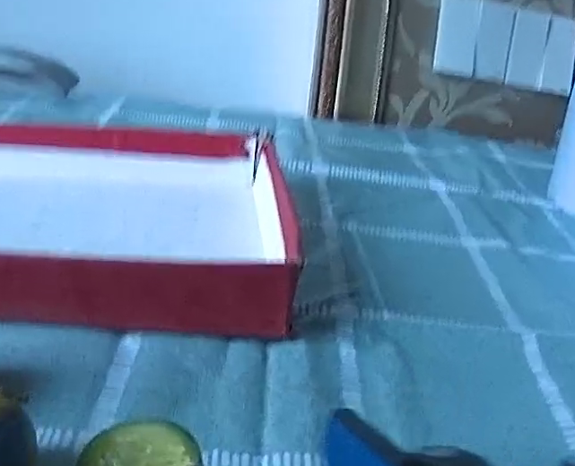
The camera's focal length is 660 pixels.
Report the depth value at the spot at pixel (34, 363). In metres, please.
0.234 metres
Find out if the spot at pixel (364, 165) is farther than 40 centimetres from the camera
yes
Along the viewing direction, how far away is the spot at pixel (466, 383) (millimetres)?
265 millimetres
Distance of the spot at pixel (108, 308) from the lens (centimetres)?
25.4 centimetres
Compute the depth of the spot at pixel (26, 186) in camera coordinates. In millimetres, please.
387 millimetres
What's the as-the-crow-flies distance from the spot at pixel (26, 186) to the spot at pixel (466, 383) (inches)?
11.0 inches
